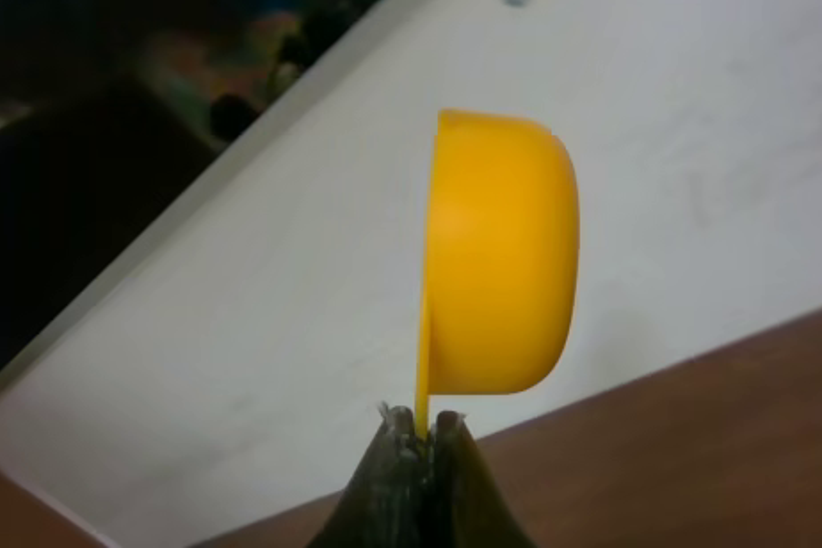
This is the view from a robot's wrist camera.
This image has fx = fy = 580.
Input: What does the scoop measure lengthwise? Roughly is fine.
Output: Approximately 2 inches.
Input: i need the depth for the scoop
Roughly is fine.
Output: Approximately 4 inches.
